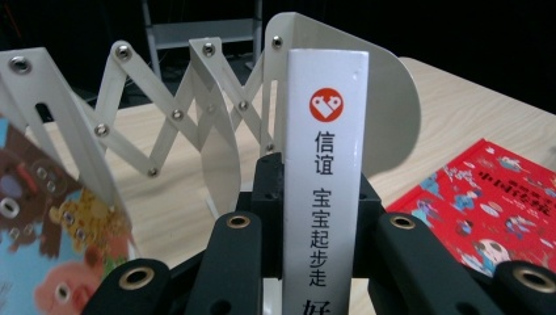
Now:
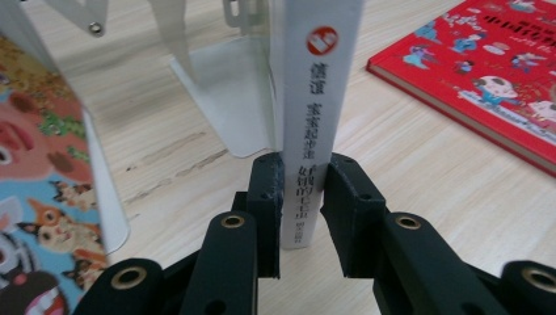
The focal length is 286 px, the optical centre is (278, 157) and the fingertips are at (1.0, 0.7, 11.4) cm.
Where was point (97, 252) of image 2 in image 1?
out of view
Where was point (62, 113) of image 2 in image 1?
[115, 254]
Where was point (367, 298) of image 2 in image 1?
out of view
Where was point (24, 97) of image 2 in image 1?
[93, 250]
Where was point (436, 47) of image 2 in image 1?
[439, 203]
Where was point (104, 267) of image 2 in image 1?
out of view
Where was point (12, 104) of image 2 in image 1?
[86, 261]
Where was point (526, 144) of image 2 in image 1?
out of view
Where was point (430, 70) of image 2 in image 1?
[435, 228]
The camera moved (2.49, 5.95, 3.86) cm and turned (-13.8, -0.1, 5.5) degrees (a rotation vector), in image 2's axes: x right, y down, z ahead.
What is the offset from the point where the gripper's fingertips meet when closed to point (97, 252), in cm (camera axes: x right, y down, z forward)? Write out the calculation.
In image 1: out of view, so can't triangulate
Depth ≈ 14.0 cm
Right of the camera = (x - centre x) × depth / focal length = (97 - 278) × 14.0 / 286 = -8.9 cm
Down from the camera = (y - centre y) × depth / focal length = (252 - 157) × 14.0 / 286 = 4.7 cm
From the fingertips = (right, down, depth) - fingertips = (-8.9, 4.7, 14.0) - (1.0, 0.7, 11.4) = (-9.9, 4.0, 2.6) cm
Between the fingers? no
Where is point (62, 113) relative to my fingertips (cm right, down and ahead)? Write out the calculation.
In image 1: (115, 254)
Lens distortion: small
Corrected for the turn = (115, 254) rotated by (13.8, 0.1, -5.5) degrees = (131, 196)
Parallax in y = 196 - 113 = 83 px
Pixels from centre = 196 - 157 = 39 px
Depth = (focal length × move down - pixels from centre × move ahead) / parallax = (286 × 5.95 - 39 × 3.86) / 83 = (1701.7 - 150.54) / 83 = 1551.16 / 83 = 18.7 cm
Right of the camera ≈ -14.3 cm
Down from the camera ≈ -2.9 cm
From the fingertips = (right, down, depth) - fingertips = (-14.3, -2.9, 18.7) - (1.0, 0.7, 11.4) = (-15.3, -3.6, 7.3) cm
Between the fingers? no
